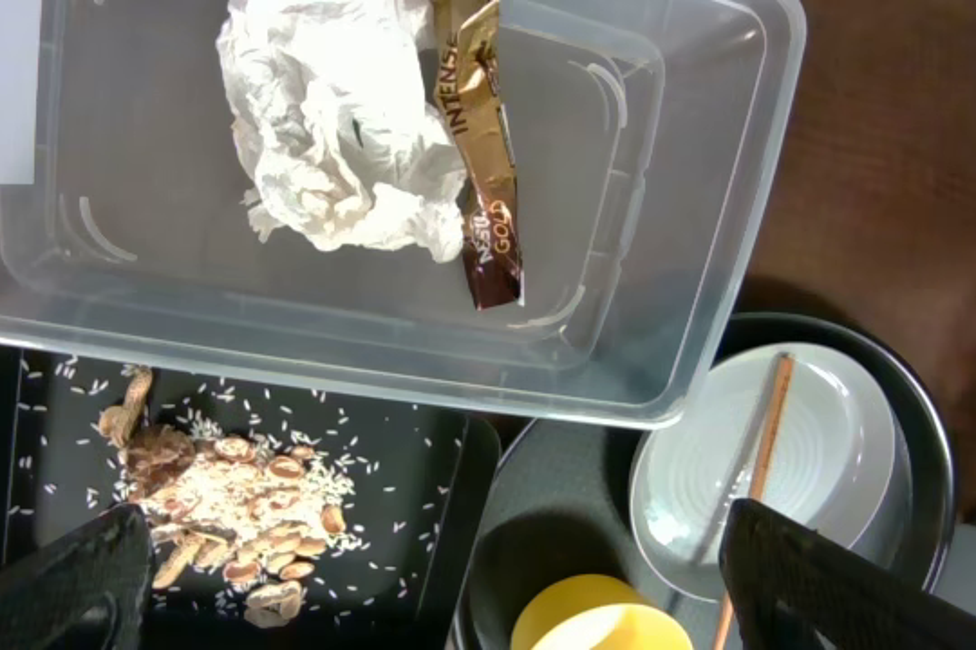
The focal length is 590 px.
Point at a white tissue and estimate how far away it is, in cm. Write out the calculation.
Pixel: (342, 125)
Opposite edges: (232, 131), (445, 131)
Size in pixels = 445 - 232 = 213 px
Actual size: about 10.1 cm
Distance = focal length * actual size / size in pixels = 590 * 10.1 / 213 = 28.0 cm
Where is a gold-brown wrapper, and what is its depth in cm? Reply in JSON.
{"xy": [472, 163], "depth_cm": 28.7}
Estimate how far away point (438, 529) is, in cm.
37.2
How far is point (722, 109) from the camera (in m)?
0.260
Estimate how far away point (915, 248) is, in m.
0.381
